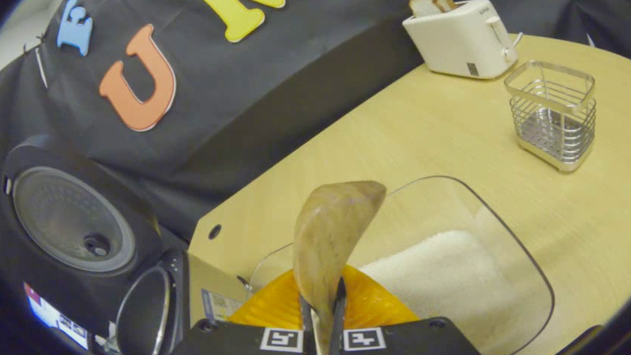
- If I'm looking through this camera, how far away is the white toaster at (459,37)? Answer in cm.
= 32.8
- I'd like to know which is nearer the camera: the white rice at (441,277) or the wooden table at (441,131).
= white rice
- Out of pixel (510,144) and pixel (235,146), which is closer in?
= pixel (510,144)
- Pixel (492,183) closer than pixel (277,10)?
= Yes.
